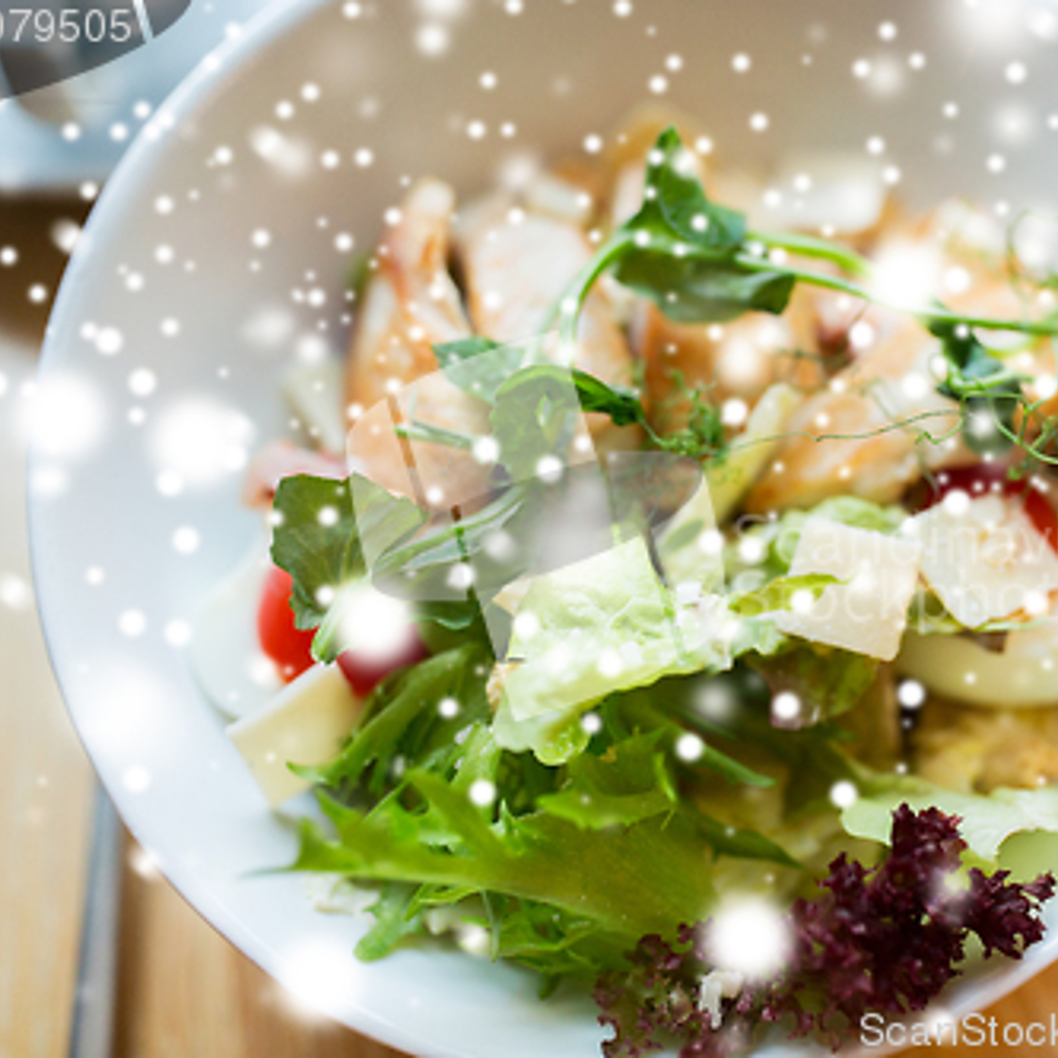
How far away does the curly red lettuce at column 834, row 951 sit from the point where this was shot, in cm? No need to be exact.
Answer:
25
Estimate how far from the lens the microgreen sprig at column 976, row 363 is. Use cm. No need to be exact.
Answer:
29
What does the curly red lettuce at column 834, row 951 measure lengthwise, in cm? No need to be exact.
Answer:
8
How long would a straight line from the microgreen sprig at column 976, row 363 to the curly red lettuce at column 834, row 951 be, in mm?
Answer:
112
